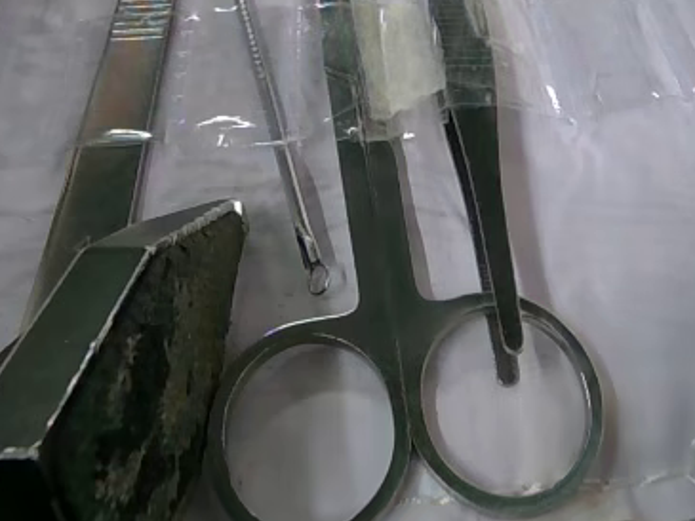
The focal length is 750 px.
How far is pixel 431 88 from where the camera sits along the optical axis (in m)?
0.113

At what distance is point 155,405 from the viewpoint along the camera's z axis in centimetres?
7.4

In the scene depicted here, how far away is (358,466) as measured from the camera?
9.0cm

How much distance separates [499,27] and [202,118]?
1.97 inches

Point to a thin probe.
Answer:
(269, 94)

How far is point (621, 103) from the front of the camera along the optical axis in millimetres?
110

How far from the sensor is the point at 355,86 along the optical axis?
0.376ft

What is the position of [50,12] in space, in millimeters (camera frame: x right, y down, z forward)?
(-50, -42, 128)

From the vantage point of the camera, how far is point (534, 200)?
0.103 metres

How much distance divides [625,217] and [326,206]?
0.042 metres

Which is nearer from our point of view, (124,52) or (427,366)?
(427,366)

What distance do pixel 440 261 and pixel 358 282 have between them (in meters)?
0.012

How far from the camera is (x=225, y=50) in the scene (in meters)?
0.122

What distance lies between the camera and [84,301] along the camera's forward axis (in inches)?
2.69

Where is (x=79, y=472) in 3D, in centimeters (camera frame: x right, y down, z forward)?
(-2.1, 1.6, 6.2)

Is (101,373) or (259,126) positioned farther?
(259,126)

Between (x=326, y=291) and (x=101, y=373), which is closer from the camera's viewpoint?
(x=101, y=373)

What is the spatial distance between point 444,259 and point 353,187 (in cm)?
1.7
